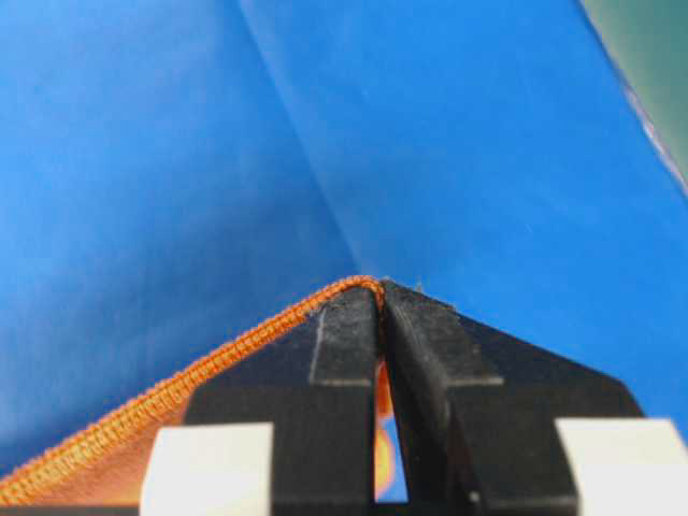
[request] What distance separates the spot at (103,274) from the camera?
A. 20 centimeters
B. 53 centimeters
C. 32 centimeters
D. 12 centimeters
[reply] C
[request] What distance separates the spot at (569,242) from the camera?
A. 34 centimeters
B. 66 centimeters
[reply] A
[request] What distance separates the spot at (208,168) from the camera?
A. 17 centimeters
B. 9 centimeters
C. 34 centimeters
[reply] C
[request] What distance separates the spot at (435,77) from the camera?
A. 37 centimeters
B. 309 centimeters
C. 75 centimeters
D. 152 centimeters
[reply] A
